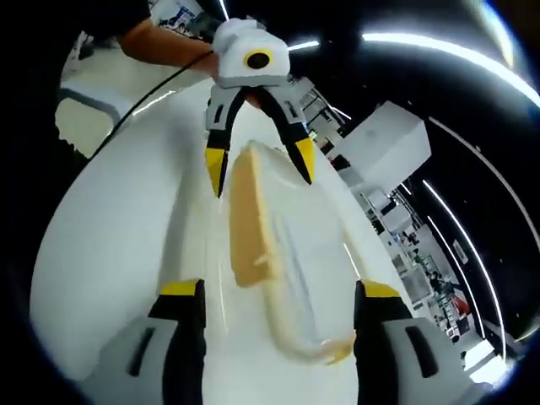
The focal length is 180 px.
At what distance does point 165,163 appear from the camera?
0.176 metres

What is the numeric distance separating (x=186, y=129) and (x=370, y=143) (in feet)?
10.082

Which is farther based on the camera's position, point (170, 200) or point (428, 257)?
point (428, 257)

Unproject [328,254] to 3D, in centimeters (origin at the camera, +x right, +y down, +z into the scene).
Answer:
(9.1, 9.2, 31.5)

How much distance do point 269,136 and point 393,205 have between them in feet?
7.950

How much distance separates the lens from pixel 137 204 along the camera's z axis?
0.122 metres

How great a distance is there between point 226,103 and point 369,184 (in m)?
2.937

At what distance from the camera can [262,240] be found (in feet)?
0.306

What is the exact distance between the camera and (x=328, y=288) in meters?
0.240

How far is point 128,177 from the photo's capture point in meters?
0.127

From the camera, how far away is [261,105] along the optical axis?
20.6 cm

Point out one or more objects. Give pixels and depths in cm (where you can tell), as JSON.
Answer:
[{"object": "curved cream latch", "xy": [324, 348]}, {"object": "black cable", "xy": [151, 93]}, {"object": "box", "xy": [286, 252]}, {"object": "long side latch", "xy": [249, 231], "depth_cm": 10.4}, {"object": "bench", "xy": [110, 218]}]

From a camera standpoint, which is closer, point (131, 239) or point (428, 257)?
point (131, 239)

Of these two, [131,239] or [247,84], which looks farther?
[247,84]

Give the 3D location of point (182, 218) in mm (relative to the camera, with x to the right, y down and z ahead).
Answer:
(-93, 13, 152)

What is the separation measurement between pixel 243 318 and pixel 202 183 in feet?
0.517

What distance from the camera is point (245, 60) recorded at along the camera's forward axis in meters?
0.132

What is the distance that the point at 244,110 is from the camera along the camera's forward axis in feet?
1.982
